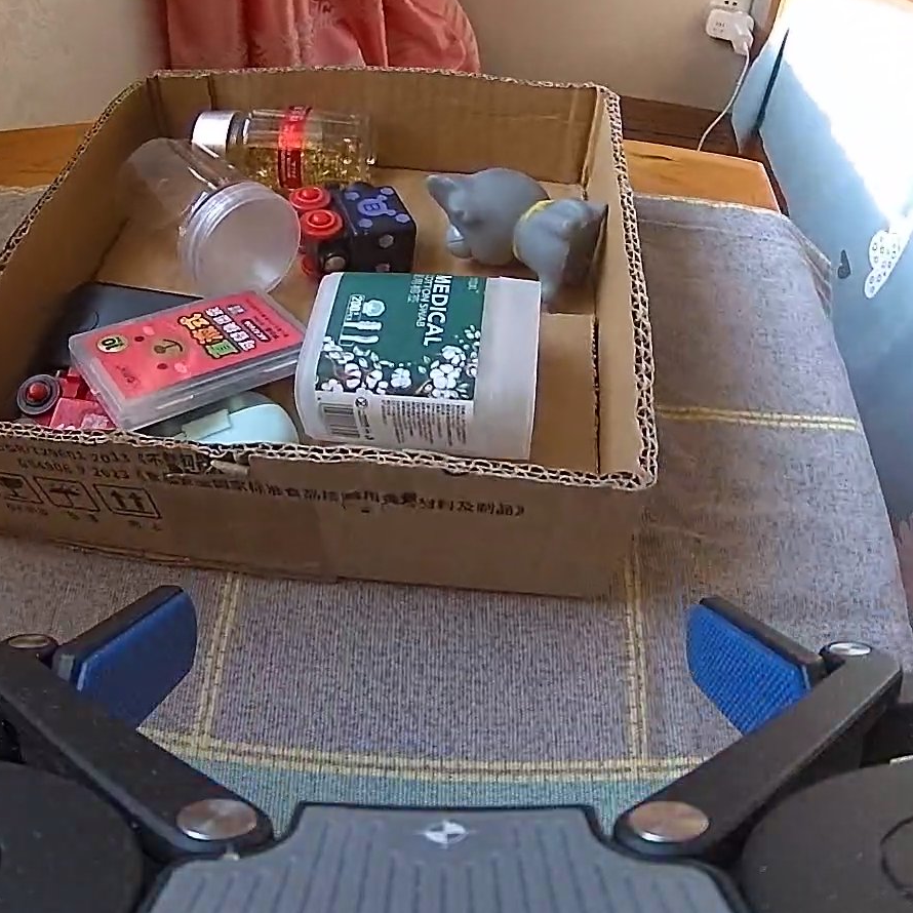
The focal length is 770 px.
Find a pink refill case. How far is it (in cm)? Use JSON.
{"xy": [189, 345], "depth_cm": 27.8}
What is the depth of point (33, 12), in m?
0.531
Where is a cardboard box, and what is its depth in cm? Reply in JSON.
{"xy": [307, 519], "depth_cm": 23.4}
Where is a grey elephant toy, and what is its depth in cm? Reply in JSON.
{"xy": [522, 222], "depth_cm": 32.1}
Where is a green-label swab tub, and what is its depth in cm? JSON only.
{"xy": [420, 365], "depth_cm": 25.9}
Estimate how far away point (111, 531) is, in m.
0.257
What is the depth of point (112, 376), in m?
0.255
